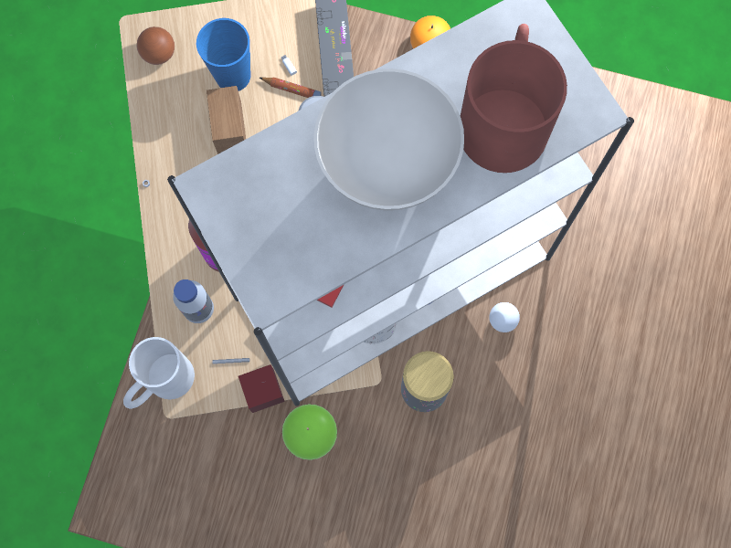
Query: how far away is the ball at column 155, row 46 from the camera in this shot
Roughly is fine.
Result: ~1.6 metres
Query: Any idea how far the ball at column 155, row 46 is from the bowl at column 388, row 139? Roughly is fine.
Result: ~0.7 metres
Query: Checking: how far is the block at column 226, row 117 from my camera right now? Roughly is fine.
Result: ~1.5 metres
Query: Which has the larger distance to the camera, the bowl at column 388, row 139 or the spot at column 346, row 363?
Result: the spot at column 346, row 363
Query: Measure the straight-line distance from the cup at column 226, row 49 to the spot at column 404, row 471. Roughly is fine.
Result: ~0.7 metres
